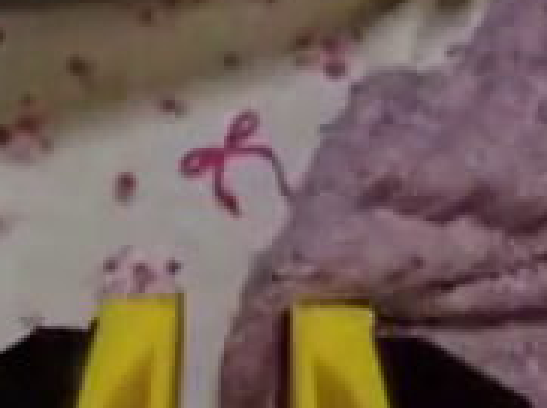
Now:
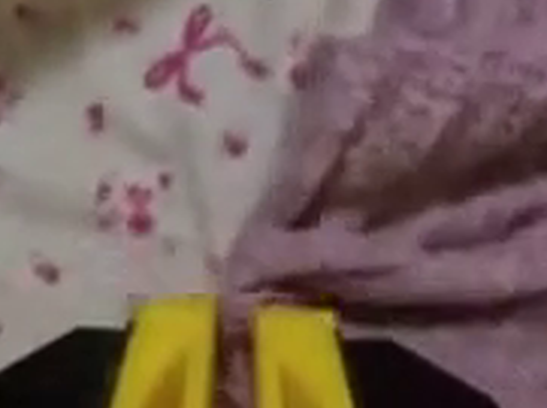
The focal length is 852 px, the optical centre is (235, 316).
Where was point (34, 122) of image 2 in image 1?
[62, 175]
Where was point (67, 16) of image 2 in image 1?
[119, 81]
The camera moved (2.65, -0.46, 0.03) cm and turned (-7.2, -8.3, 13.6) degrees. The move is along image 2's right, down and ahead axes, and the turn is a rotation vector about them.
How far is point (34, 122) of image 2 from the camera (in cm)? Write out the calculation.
Match in image 1: (62, 175)
Lens distortion: too large to triangulate
Depth by eye ≈ 20.4 cm
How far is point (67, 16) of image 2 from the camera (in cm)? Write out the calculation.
Match in image 1: (119, 81)
Lens distortion: too large to triangulate
Depth by eye ≈ 20.7 cm
